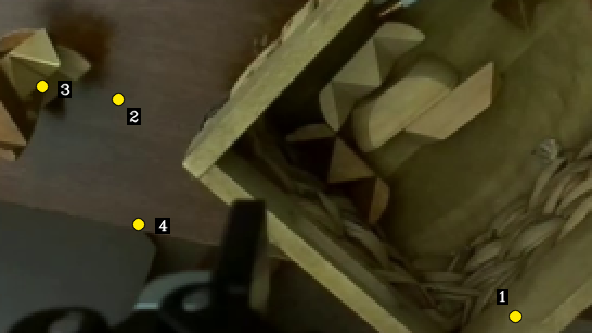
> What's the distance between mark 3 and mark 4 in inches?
4.5
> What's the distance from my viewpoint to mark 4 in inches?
19.0
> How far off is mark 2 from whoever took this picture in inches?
17.8
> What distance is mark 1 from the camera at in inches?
15.5
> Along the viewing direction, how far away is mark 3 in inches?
16.3
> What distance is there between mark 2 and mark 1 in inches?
10.3
